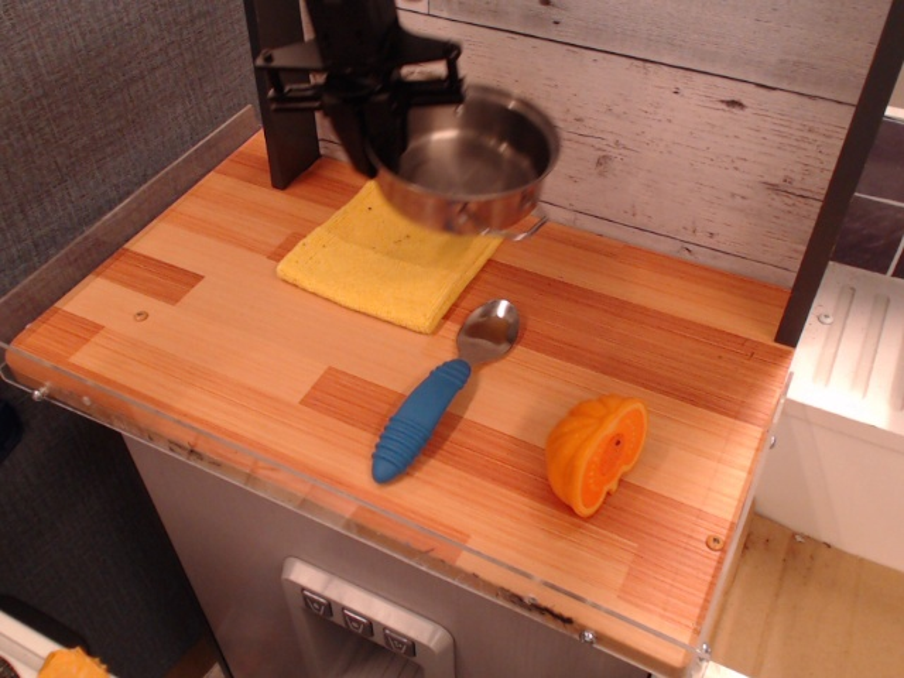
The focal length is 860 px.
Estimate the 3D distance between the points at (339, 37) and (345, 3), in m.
0.018
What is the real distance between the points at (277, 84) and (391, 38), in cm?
6.3
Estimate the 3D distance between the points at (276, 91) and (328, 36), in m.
0.052
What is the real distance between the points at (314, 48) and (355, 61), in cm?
3.3
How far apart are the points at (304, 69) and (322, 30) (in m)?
0.026
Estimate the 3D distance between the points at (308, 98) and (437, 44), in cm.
7.3
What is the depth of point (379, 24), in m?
0.408
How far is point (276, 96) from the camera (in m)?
0.438
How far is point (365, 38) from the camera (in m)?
0.398
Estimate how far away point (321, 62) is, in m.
0.417
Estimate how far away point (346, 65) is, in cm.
41.0
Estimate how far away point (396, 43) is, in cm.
41.8
